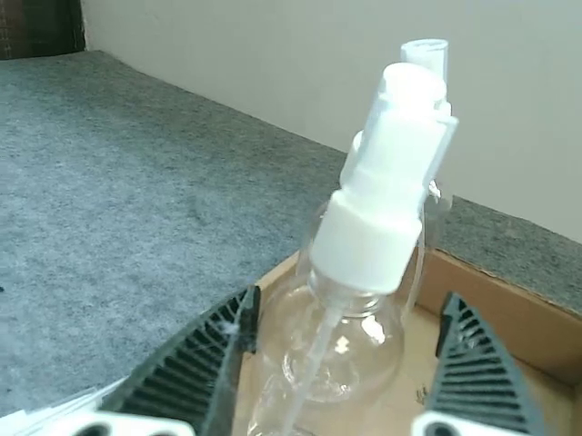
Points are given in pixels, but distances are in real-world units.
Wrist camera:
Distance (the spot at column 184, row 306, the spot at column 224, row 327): 132 mm
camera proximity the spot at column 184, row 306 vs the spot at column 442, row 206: The spot at column 442, row 206
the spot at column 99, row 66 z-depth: 551 mm
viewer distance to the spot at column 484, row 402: 81 mm
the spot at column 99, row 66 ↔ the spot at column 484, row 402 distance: 610 mm
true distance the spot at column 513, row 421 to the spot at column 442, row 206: 130 mm
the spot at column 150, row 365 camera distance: 86 mm
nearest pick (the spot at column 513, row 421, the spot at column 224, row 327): The spot at column 513, row 421
